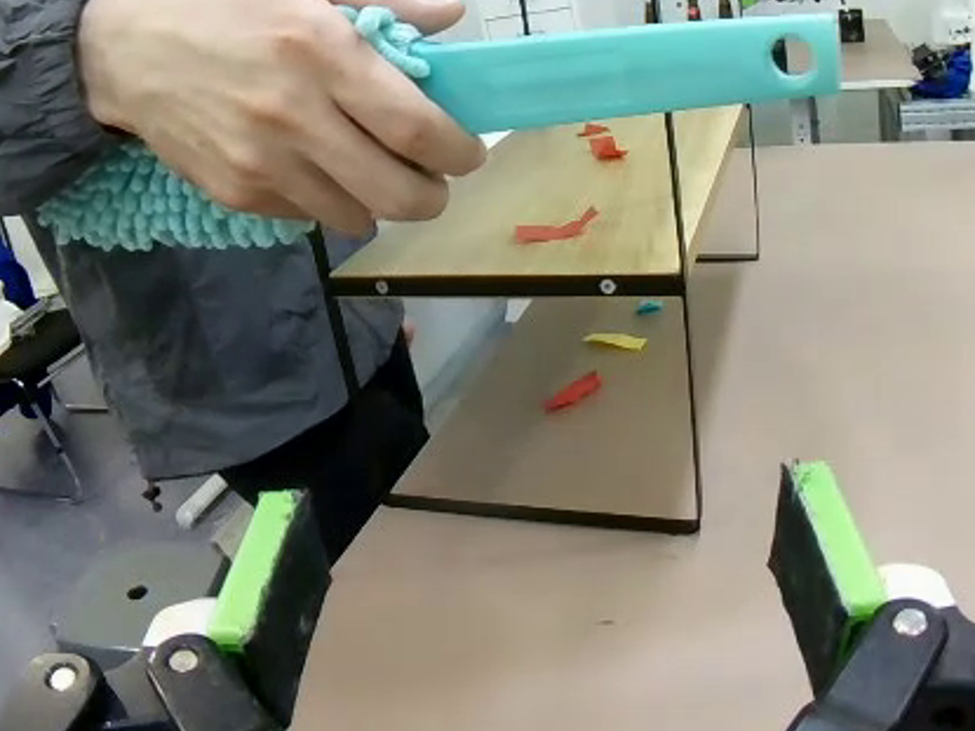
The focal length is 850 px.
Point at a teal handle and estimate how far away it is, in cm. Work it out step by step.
Pixel: (623, 71)
Endpoints: (424, 90), (839, 58)
Apparent span = sqrt((839 - 424)^2 + (90 - 58)^2) = 416 px
Physical span ≈ 13.3 cm
Distance = focal length * physical span / apparent span = 850 * 13.3 / 416 = 27.2 cm
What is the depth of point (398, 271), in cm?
46.1
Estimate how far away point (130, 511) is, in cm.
208.1
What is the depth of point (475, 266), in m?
0.447
